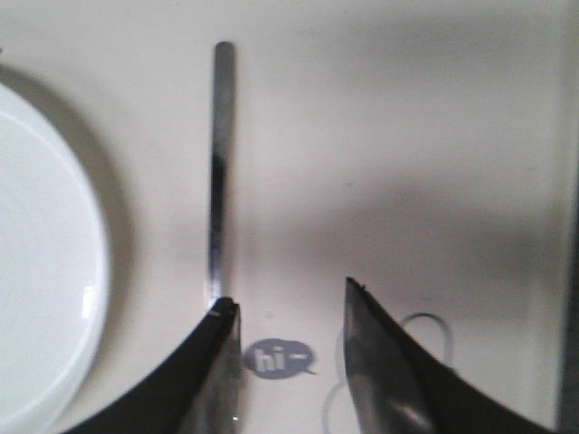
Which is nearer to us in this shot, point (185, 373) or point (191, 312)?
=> point (185, 373)
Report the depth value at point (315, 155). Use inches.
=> About 7.5 in from the camera.
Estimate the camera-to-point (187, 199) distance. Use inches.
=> 7.7 in.
